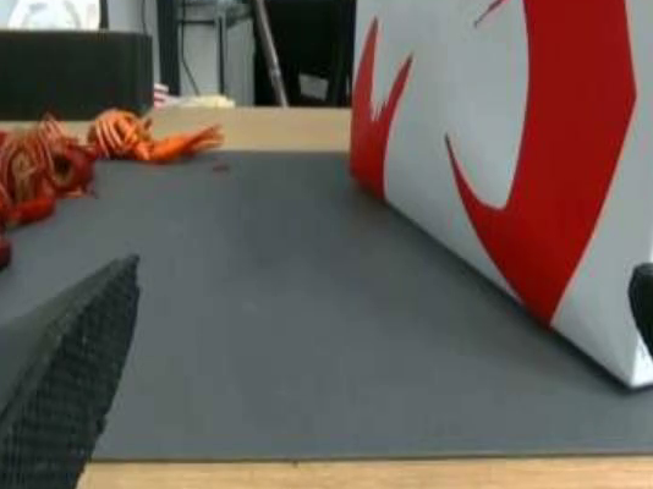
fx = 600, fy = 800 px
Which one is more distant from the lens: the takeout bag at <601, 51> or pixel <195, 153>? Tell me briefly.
It's pixel <195, 153>.

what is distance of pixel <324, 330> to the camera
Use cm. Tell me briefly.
27.2 centimetres or so.

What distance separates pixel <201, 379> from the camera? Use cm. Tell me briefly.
24.0 centimetres, roughly.

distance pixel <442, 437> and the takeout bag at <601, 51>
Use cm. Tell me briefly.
Best guess: 12.8 centimetres.

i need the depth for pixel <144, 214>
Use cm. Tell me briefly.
I'd say 41.5 centimetres.

